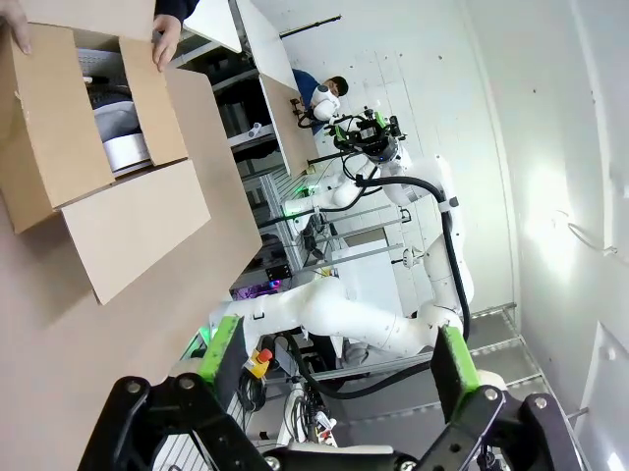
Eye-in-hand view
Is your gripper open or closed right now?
It's open.
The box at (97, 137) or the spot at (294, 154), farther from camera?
the spot at (294, 154)
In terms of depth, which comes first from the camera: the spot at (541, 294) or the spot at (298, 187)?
the spot at (298, 187)
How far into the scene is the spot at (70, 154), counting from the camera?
0.35 m
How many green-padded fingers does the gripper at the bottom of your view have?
The gripper has two green-padded fingers.
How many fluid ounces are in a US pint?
16 fluid ounces
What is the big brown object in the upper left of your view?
It's an open cardboard box with some things inside.
